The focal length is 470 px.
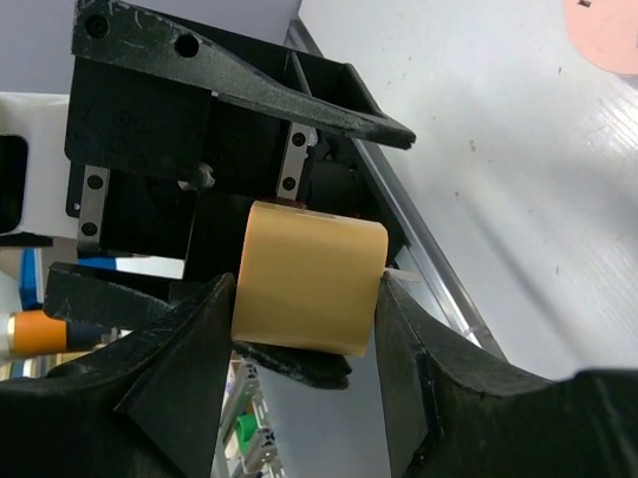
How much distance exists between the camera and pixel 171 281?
0.175m

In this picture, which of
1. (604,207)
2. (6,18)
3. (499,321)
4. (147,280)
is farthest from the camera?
(6,18)

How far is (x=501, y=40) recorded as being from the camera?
32.6 centimetres

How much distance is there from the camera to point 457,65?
0.367 meters

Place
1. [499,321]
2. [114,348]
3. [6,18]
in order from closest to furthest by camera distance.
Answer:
[114,348]
[499,321]
[6,18]

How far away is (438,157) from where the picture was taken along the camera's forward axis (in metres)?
0.392

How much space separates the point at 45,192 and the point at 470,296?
11.74 inches

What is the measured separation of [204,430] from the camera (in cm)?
10.5

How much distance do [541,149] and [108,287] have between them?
0.269m

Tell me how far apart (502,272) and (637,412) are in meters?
0.324

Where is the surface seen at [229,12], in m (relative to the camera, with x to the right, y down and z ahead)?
(-0.120, -0.305, 0.611)

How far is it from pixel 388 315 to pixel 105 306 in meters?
0.117

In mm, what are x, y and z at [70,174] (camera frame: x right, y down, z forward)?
(-102, -27, 189)

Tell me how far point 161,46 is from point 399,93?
1.060 ft

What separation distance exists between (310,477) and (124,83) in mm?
642

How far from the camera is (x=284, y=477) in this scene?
0.757 m

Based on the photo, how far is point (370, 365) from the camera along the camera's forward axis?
1.662ft

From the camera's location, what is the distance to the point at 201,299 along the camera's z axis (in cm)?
11.7

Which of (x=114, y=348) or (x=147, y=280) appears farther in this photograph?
(x=147, y=280)

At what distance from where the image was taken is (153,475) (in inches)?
2.97

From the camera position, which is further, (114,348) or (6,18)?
(6,18)

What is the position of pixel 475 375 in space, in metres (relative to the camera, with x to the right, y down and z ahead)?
(0.023, 0.020, 0.069)

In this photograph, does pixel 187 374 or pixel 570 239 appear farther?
pixel 570 239
